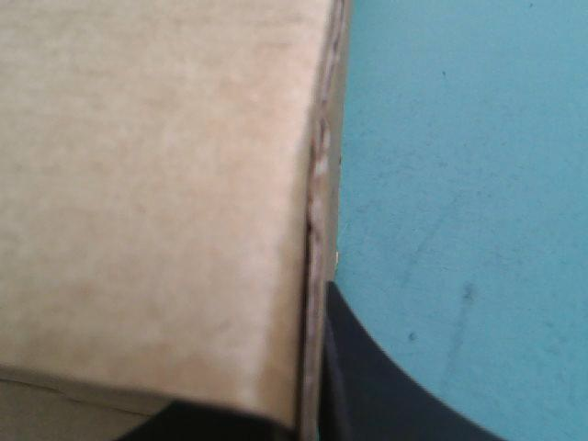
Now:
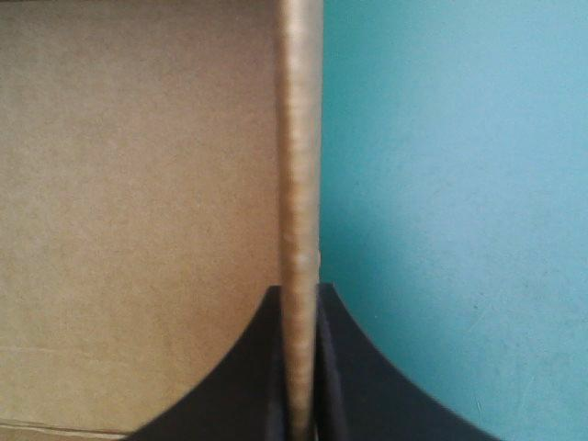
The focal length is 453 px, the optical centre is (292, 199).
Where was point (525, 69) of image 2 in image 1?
out of view
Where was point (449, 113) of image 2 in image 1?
out of view
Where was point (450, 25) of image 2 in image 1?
out of view
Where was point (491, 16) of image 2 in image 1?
out of view
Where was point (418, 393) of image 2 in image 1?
on the gripper
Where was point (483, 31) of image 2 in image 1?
out of view
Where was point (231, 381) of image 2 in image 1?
on the gripper
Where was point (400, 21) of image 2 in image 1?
out of view
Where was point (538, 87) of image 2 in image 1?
out of view
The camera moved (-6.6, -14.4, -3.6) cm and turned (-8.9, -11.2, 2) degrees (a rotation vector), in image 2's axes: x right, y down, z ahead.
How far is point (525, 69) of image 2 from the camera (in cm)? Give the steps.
Match in image 1: out of view, so can't triangulate
Depth ≈ 32.4 cm
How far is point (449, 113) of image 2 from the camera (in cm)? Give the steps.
Match in image 1: out of view, so can't triangulate
Depth ≈ 33.0 cm
